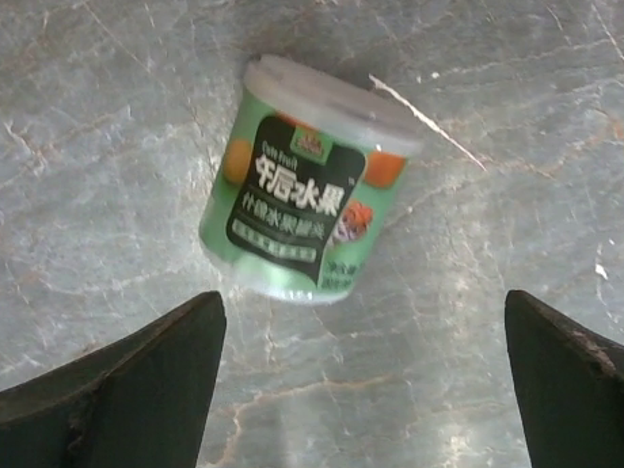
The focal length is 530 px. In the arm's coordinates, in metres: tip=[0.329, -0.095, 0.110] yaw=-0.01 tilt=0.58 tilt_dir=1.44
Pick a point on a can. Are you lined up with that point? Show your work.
Can: at (318, 152)
Where the gripper would land: (353, 250)
Gap right in the image ~ -0.010 m
Gap up in the image ~ 0.036 m
Image right, in the arm's axes = (cos(yaw), sin(yaw)) = (cos(-0.01), sin(-0.01)) = (1.000, -0.010)
Image up, in the arm's axes = (-sin(yaw), cos(yaw)) = (0.010, 1.000)
Move = gap right * image right + gap up * image up = -0.010 * (1.000, -0.010) + 0.036 * (0.010, 1.000) = (-0.010, 0.036) m
Target = tip + move = (0.329, -0.095) + (-0.010, 0.036) = (0.319, -0.059) m
Distance to move = sqrt((-0.010)**2 + 0.036**2) = 0.037 m
Lined up (within 0.02 m)? 0.037 >= 0.02, so no
